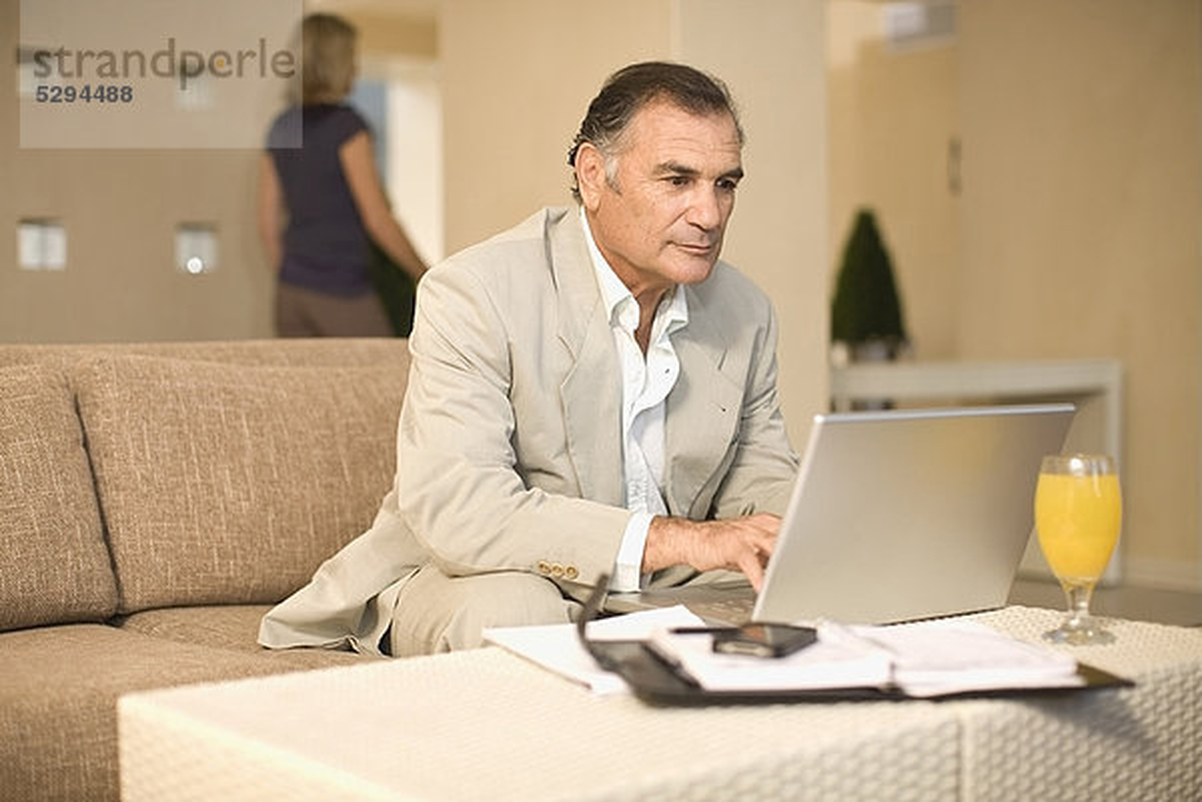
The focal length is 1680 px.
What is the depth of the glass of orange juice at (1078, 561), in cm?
175.9
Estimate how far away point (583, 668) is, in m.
1.658
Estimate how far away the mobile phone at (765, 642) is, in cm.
149.6
